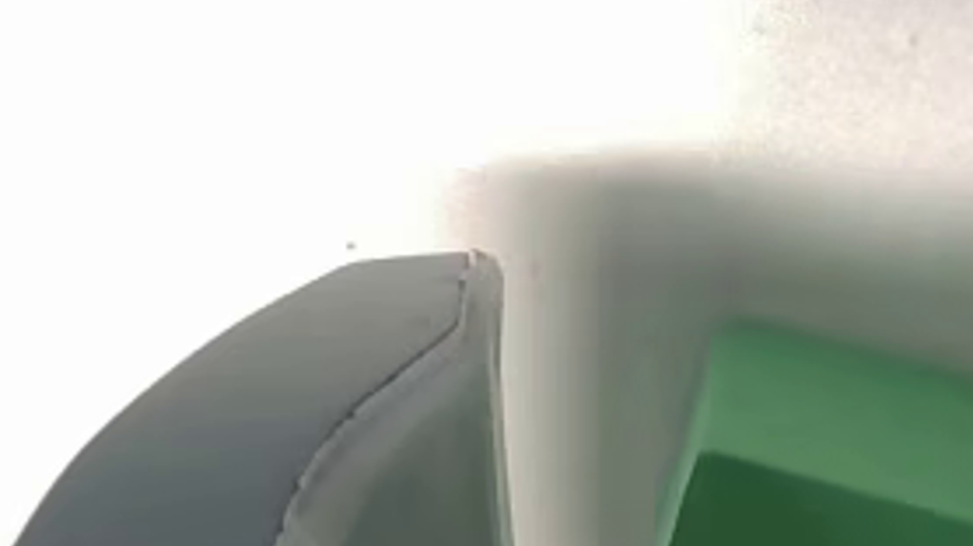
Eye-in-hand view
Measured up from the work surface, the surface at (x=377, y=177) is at 0.0 centimeters.
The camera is 17.4 centimeters above the work surface.
